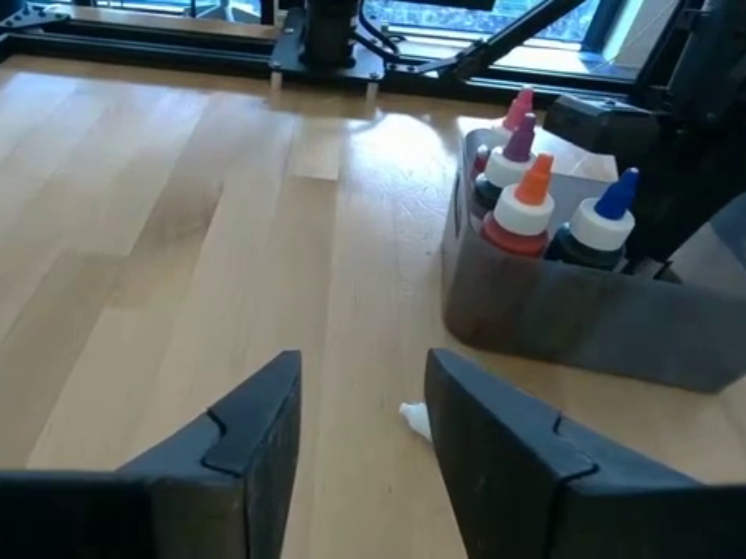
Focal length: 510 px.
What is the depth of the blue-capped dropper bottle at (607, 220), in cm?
24.2
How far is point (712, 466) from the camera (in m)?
0.270
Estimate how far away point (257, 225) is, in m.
0.385
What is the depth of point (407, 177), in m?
0.451
